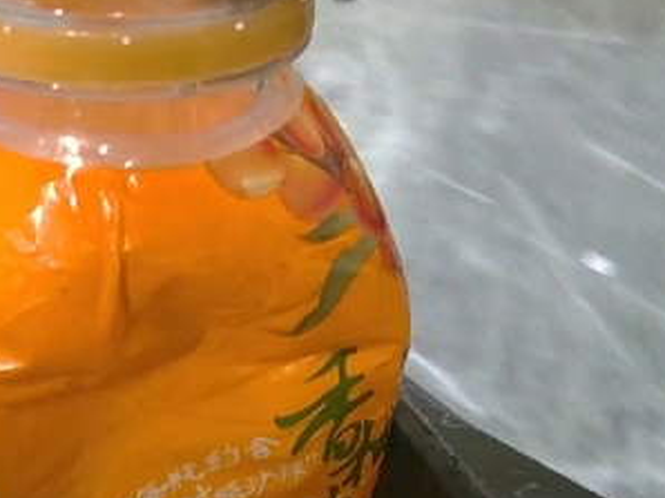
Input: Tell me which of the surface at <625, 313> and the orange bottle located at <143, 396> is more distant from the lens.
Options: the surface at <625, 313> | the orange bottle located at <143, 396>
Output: the surface at <625, 313>
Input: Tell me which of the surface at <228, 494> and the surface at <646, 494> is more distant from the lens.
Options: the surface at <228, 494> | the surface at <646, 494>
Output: the surface at <646, 494>
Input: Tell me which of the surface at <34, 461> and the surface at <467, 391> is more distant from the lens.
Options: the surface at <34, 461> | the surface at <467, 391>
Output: the surface at <467, 391>
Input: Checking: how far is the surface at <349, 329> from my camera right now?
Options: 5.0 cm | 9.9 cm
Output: 9.9 cm
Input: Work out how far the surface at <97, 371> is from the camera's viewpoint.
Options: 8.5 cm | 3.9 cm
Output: 8.5 cm
